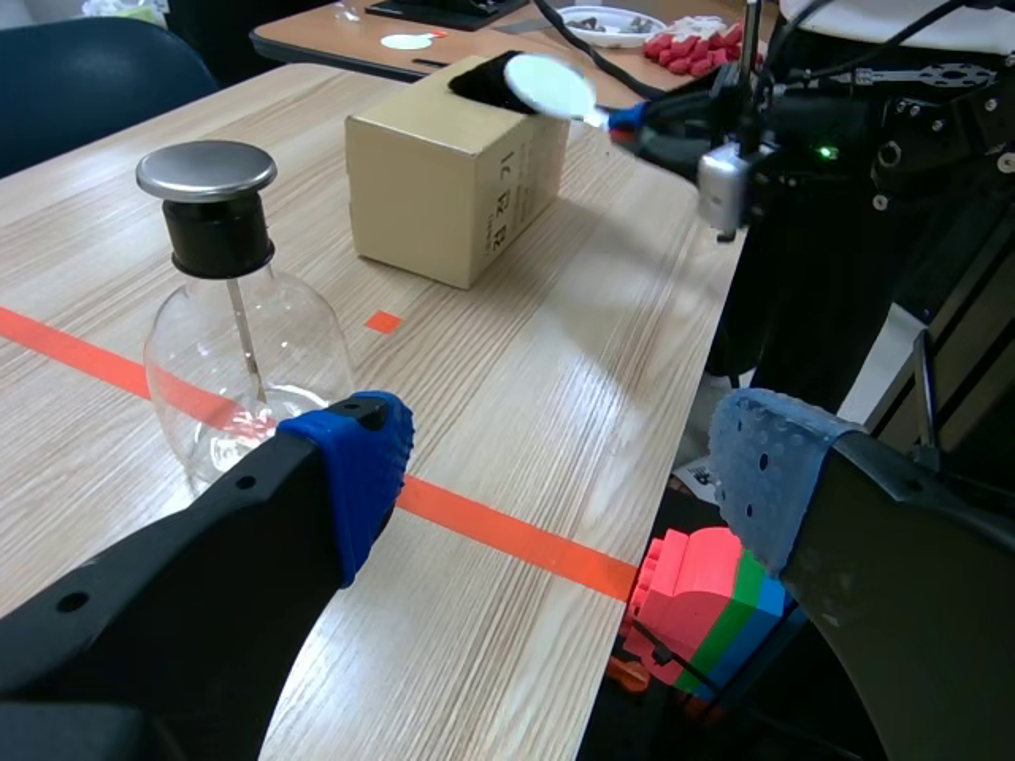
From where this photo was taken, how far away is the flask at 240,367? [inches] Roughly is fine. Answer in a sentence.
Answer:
From the viewpoint of this photo, the flask at 240,367 is 10 inches away.
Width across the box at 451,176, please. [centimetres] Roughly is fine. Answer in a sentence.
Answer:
The breadth of the box at 451,176 is about 15 centimetres.
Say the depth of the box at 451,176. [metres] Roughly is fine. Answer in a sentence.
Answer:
The distance from the camera to the box at 451,176 is 0.40 metres.
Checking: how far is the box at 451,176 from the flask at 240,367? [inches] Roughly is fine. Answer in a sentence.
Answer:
Between the box at 451,176 and the flask at 240,367, the distance is 8 inches.
